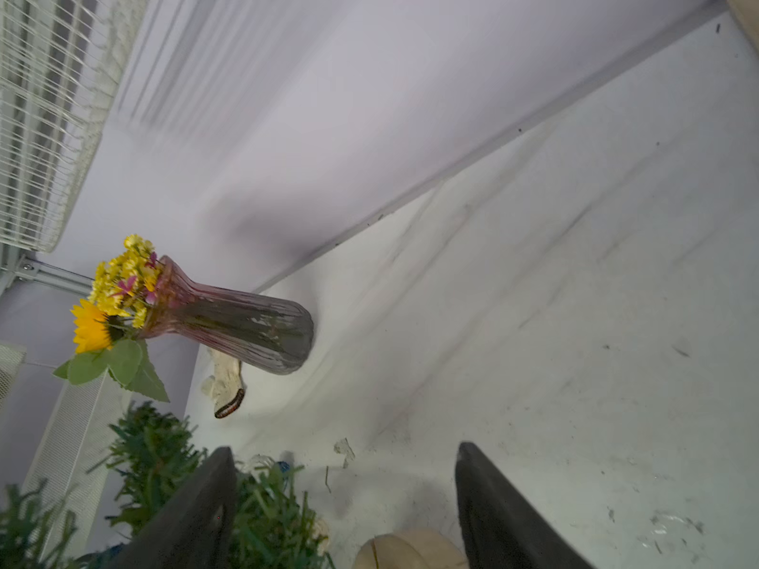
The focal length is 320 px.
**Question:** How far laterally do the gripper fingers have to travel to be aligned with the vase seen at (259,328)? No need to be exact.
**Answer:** 112 mm left

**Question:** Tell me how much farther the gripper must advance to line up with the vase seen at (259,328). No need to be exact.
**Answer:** 291 mm

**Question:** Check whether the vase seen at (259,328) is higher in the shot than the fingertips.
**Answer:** yes

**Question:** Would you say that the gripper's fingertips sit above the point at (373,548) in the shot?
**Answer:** yes

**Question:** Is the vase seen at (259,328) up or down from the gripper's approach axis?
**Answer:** down

